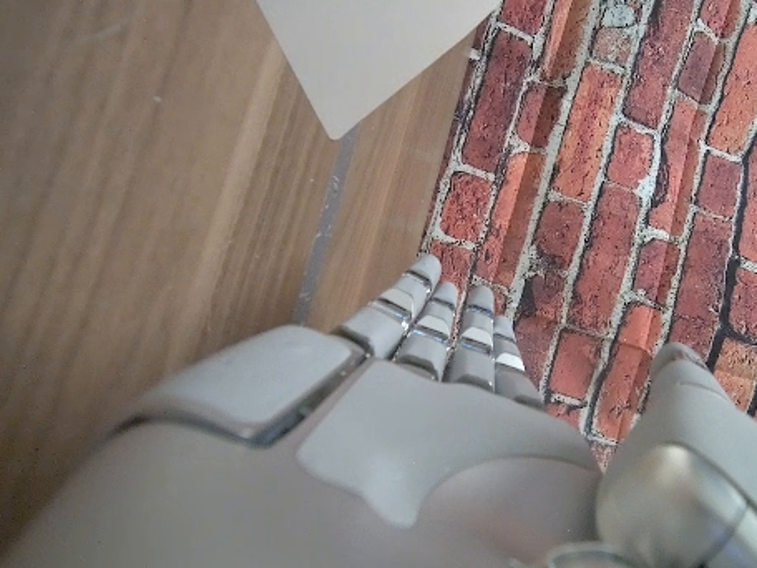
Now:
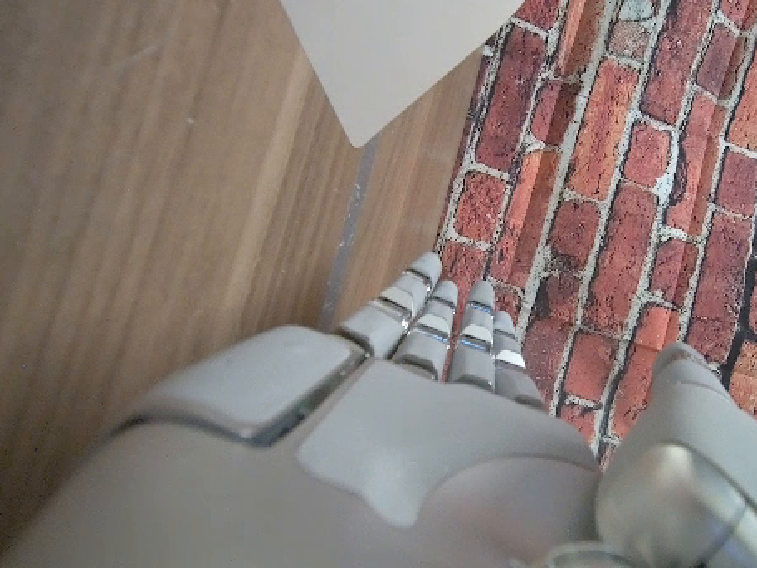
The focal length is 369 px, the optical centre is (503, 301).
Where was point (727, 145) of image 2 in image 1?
[708, 148]
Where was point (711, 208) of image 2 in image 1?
[692, 209]
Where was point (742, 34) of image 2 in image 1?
[721, 41]
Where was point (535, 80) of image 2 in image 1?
[520, 84]
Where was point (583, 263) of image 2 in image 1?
[568, 262]
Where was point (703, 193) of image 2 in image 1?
[684, 195]
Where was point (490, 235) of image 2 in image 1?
[476, 234]
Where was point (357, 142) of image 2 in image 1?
[334, 134]
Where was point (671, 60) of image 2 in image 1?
[653, 66]
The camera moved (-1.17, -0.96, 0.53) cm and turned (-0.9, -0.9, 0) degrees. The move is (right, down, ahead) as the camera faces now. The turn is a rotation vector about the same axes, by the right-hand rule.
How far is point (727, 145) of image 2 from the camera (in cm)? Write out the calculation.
Same point in image 1: (708, 148)
Lens distortion: small, but non-square pixels can throw off triangulation
Estimated depth ~ 53.2 cm
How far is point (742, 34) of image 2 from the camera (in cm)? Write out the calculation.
Same point in image 1: (721, 41)
Lens distortion: small, but non-square pixels can throw off triangulation
Estimated depth ~ 52.2 cm
